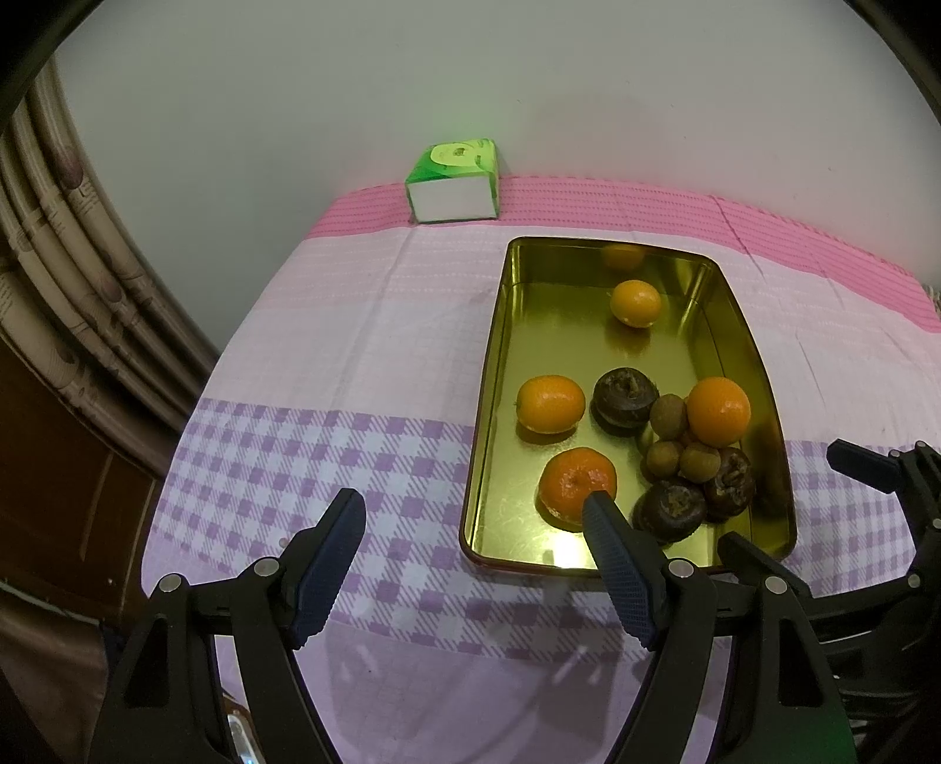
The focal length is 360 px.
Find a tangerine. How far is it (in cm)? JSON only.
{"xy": [573, 473], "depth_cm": 17.4}
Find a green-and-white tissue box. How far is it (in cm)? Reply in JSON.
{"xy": [456, 181], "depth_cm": 33.8}
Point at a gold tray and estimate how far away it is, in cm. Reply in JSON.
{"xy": [553, 322], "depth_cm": 27.3}
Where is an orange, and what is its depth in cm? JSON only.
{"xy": [717, 404], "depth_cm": 15.3}
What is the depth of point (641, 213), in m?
0.362
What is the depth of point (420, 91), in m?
0.343
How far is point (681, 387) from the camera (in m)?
0.228
